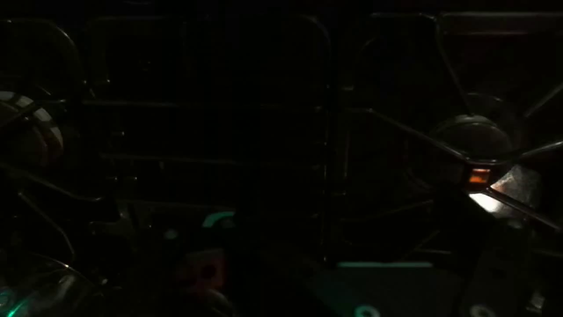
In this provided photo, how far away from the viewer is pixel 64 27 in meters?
0.285

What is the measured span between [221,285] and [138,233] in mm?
299

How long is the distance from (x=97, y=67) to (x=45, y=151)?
0.111m

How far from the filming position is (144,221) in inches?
14.35

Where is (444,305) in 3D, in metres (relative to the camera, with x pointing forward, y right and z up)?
(0.082, 0.040, -0.037)

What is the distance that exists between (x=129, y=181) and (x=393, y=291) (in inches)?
12.62

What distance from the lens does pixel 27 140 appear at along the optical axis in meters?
0.327

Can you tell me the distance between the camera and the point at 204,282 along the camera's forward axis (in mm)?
116

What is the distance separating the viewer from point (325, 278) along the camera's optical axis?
83mm

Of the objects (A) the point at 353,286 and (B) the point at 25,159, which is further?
(B) the point at 25,159

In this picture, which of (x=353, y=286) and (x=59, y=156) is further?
(x=59, y=156)

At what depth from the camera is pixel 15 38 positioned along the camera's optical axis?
0.295 metres

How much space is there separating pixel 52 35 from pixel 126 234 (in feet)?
0.715

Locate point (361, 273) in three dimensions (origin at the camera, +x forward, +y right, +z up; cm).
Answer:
(9.4, 2.3, -3.3)

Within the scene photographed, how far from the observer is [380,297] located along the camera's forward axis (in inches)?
3.23

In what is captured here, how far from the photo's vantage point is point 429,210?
1.049ft

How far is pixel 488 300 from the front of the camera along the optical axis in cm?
7.3

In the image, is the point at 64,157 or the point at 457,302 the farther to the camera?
the point at 64,157

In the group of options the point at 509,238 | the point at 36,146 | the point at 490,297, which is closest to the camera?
the point at 490,297

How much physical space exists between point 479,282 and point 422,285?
14mm

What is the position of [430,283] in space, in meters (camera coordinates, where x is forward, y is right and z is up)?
(0.089, 0.041, -0.034)

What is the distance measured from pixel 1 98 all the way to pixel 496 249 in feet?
1.348

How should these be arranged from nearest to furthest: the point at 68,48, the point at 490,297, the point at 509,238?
the point at 490,297 < the point at 509,238 < the point at 68,48
